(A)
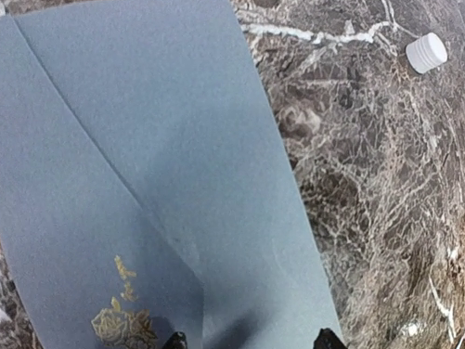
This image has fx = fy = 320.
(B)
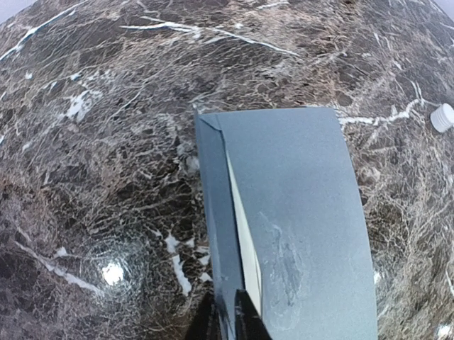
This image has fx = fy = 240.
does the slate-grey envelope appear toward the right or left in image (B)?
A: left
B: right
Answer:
B
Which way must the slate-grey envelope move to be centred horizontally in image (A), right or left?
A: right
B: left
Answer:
A
